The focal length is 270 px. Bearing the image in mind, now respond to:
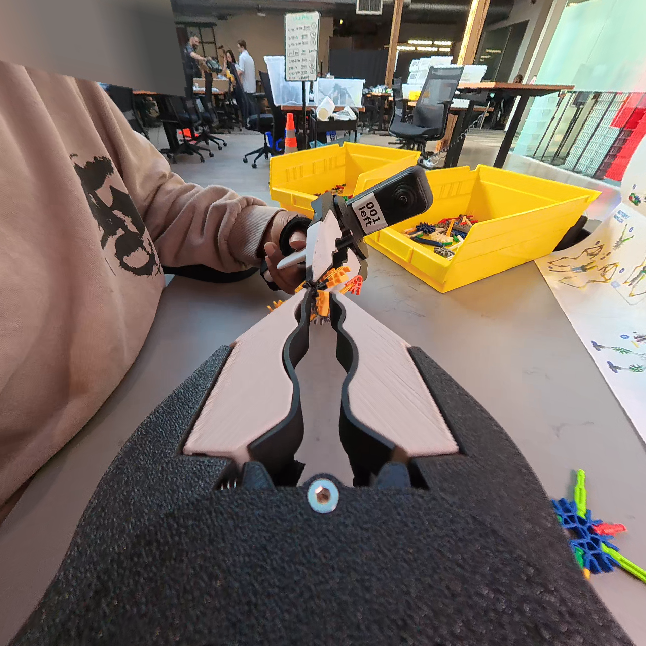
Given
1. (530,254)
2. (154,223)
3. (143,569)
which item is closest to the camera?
(143,569)

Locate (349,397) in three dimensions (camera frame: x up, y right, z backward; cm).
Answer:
(-2.1, 0.7, -7.7)

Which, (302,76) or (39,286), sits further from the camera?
(302,76)

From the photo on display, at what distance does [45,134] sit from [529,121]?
664.8 cm

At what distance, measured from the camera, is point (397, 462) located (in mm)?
63

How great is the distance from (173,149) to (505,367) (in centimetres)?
511.7

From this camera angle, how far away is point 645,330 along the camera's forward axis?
29.9 cm

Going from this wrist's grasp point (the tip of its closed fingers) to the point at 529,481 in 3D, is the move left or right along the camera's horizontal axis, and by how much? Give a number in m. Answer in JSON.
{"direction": "right", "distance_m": 0.044}

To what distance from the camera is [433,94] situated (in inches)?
122.60

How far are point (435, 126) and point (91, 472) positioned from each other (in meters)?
4.027

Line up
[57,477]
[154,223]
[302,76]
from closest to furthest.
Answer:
[57,477]
[154,223]
[302,76]

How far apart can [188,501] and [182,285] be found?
37.9cm

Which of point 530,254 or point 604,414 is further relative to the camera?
point 530,254

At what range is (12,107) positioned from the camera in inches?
8.09

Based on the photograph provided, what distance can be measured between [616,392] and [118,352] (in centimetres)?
46.5

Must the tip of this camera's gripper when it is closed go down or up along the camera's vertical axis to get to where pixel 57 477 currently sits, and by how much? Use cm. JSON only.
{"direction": "down", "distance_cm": 12.5}

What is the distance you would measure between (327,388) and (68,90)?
0.374 m

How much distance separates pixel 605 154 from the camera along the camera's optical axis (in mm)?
3708

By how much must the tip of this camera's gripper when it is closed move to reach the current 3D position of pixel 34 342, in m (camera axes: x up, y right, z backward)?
(-0.029, -0.211, -0.045)

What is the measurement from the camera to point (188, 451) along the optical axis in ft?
0.209

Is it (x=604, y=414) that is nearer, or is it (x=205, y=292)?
(x=604, y=414)

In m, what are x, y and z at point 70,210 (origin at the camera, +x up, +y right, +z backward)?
(0.093, -0.209, -0.224)

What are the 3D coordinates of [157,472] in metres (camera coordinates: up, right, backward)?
(-0.033, -0.036, -0.059)

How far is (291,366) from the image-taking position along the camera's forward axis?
3.50 inches

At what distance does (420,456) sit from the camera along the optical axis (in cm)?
6.3

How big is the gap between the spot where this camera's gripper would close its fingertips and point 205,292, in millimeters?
271

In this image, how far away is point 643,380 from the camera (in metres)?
0.265
